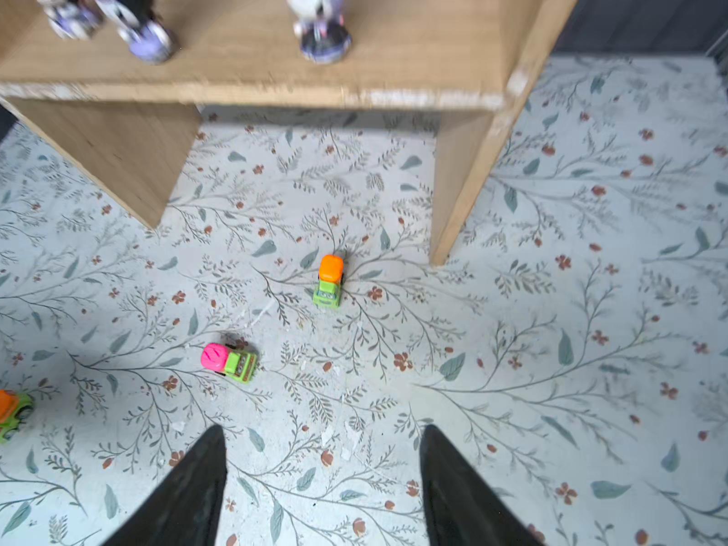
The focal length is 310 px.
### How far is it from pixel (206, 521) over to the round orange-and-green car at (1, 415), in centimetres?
Roughly 41.8 centimetres.

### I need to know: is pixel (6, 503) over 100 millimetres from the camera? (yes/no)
yes

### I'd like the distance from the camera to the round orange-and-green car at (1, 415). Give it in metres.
Somewhere near 0.278 metres.

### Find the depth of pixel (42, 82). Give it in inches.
Its depth is about 7.6 inches.

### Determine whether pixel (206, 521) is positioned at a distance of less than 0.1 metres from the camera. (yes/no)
yes

